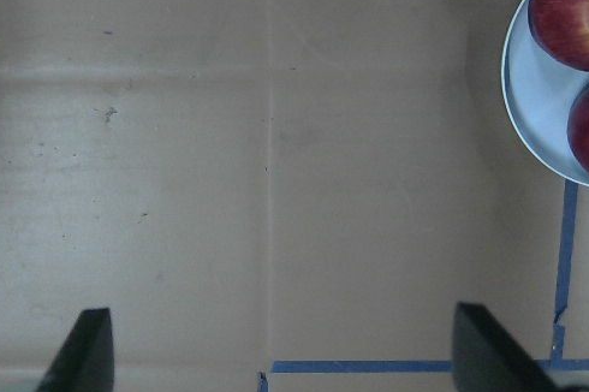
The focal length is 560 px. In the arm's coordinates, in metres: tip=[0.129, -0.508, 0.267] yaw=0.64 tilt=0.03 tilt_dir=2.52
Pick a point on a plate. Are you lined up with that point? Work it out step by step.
Plate: pixel (541, 88)
Going straight down, the gripper lands at: (259, 167)
Error right in the image ~ 0.206 m
Error up in the image ~ 0.056 m
Image right, in the arm's axes = (cos(yaw), sin(yaw)) = (cos(0.64), sin(0.64)) = (0.802, 0.597)
Image up, in the arm's axes = (-sin(yaw), cos(yaw)) = (-0.597, 0.802)
Move = error right * image right + error up * image up = 0.206 * (0.802, 0.597) + 0.056 * (-0.597, 0.802) = (0.132, 0.168) m
New position = tip + move = (0.129, -0.508) + (0.132, 0.168) = (0.261, -0.340) m
Length of the move = sqrt(0.132**2 + 0.168**2) = 0.214 m
Lined up (within 0.02 m)? 0.214 >= 0.02, so no
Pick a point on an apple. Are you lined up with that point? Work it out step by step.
Apple: pixel (573, 10)
Going straight down, the gripper lands at: (259, 167)
Error right in the image ~ 0.193 m
Error up in the image ~ 0.105 m
Image right, in the arm's axes = (cos(yaw), sin(yaw)) = (cos(0.64), sin(0.64)) = (0.802, 0.597)
Image up, in the arm's axes = (-sin(yaw), cos(yaw)) = (-0.597, 0.802)
Move = error right * image right + error up * image up = 0.193 * (0.802, 0.597) + 0.105 * (-0.597, 0.802) = (0.092, 0.199) m
New position = tip + move = (0.129, -0.508) + (0.092, 0.199) = (0.221, -0.309) m
Length of the move = sqrt(0.092**2 + 0.199**2) = 0.219 m
Lined up (within 0.02 m)? 0.219 >= 0.02, so no
